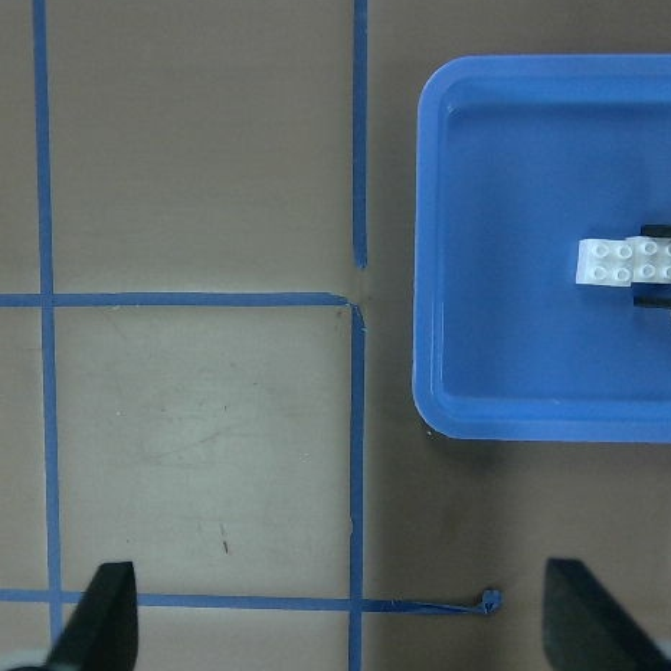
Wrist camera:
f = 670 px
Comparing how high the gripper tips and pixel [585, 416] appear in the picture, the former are lower.
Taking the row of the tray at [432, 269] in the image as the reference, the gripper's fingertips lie below it.
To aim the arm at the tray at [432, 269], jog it 8.4 cm right and 6.3 cm up.
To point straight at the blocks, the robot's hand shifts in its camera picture up.
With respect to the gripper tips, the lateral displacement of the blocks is 22.4 cm right.
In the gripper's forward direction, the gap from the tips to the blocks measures 32.3 cm.
